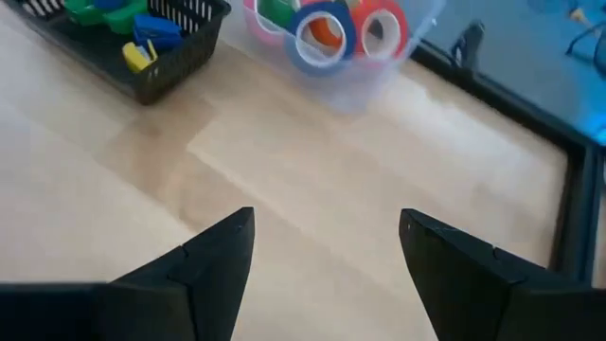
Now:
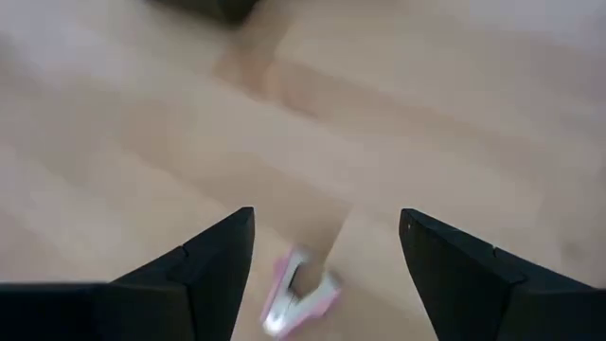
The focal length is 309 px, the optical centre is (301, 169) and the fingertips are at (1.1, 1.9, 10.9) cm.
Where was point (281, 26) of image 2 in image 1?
[200, 119]
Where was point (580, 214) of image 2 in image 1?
out of view
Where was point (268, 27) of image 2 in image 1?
[186, 116]
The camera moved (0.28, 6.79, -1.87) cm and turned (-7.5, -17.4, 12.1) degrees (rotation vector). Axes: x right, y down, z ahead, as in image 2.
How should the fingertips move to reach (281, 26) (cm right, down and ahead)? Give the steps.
Same point in image 1: (200, 119)
Lens distortion: small
Corrected for the turn = (200, 119) rotated by (7.5, 17.4, -12.1) degrees = (283, 93)
Shift in y = 93 - 26 = 67 px
Pixels from centre = 93 - 169 = -76 px
Depth = (focal length · move down - pixels from centre · move ahead) / shift = (309 · 6.79 - (-76) · (-1.87)) / 67 = (2098.11 - 142.12) / 67 = 1955.99 / 67 = 29.2 cm
Right of the camera = (x - centre x) · depth / focal length = (281 - 301) · 29.2 / 309 = -1.9 cm
Down from the camera = (y - centre y) · depth / focal length = (26 - 169) · 29.2 / 309 = -13.5 cm
From the fingertips = (right, down, depth) - fingertips = (-1.9, -13.5, 29.2) - (1.1, 1.9, 10.9) = (-3.0, -15.4, 18.3) cm
If I closed now, would that point be between the fingertips? no
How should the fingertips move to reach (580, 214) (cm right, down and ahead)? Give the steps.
Same point in image 1: out of view, so can't triangulate
Depth ≈ 20.0 cm
Right of the camera ≈ 18.3 cm
Down from the camera ≈ 3.0 cm
From the fingertips = (right, down, depth) - fingertips = (18.3, 3.0, 20.0) - (1.1, 1.9, 10.9) = (17.2, 1.1, 9.1) cm
If I closed now, would that point be between the fingertips? no
